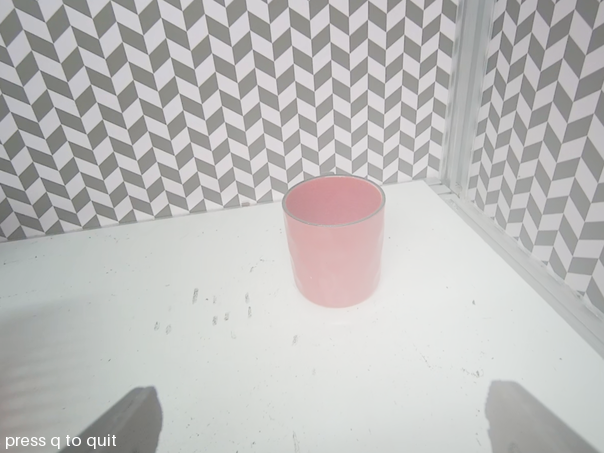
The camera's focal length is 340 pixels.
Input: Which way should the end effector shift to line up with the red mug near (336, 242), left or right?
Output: Hmm, right.
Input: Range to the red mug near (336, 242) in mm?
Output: Approximately 264 mm.
